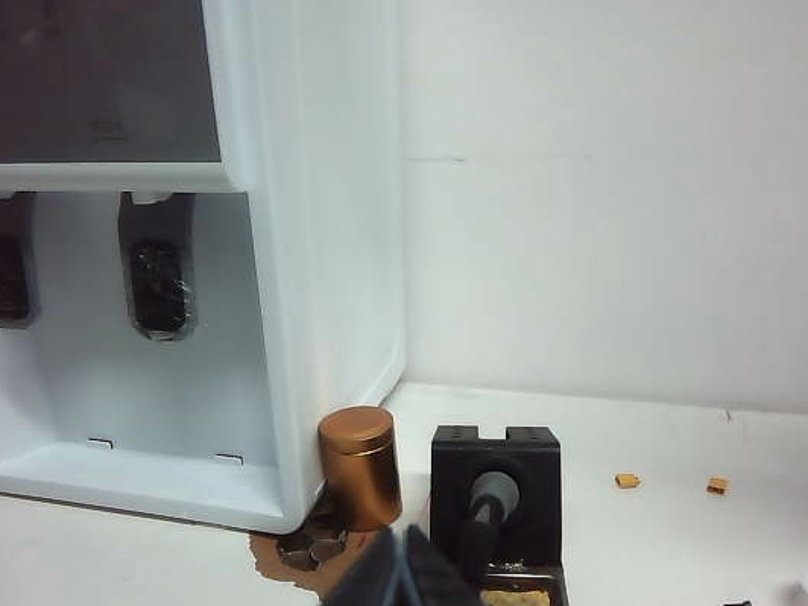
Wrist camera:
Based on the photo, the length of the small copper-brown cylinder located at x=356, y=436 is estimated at 3.0 inches.
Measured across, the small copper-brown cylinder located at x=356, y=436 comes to 1.8 inches.
